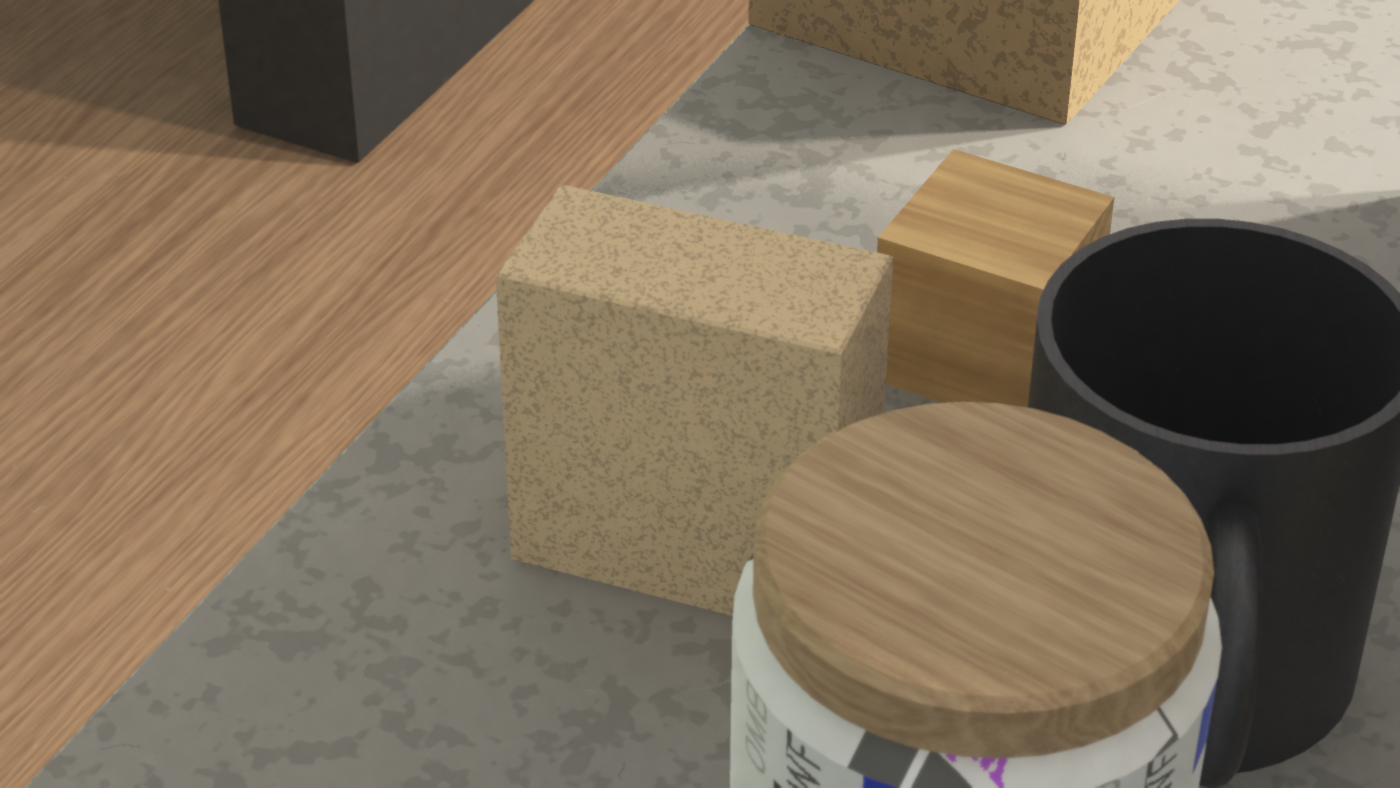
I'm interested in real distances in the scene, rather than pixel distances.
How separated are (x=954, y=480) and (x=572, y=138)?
4.733 feet

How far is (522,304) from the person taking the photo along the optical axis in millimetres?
598

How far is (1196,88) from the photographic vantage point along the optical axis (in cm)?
81.3

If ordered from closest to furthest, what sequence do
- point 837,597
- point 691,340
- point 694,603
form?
point 837,597 → point 691,340 → point 694,603

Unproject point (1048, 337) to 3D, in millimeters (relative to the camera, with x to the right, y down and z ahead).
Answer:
(73, -12, 567)

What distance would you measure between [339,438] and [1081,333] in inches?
43.39

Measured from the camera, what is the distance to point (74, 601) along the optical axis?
1.548 m

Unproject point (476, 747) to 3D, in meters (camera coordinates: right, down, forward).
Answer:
(-0.050, 0.079, 0.602)

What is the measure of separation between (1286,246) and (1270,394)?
1.62 inches

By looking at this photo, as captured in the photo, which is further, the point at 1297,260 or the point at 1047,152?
the point at 1047,152

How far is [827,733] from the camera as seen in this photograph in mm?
471

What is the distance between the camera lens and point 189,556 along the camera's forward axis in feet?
5.177

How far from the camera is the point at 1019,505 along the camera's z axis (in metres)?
0.491

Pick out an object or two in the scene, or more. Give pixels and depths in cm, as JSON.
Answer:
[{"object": "jar", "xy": [973, 612], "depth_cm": 47.0}, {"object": "box", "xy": [672, 384], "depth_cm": 59.7}]

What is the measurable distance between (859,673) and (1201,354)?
192 millimetres

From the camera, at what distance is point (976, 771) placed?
1.519 feet

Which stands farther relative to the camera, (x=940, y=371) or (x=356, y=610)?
(x=940, y=371)

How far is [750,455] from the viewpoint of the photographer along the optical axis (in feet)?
1.972
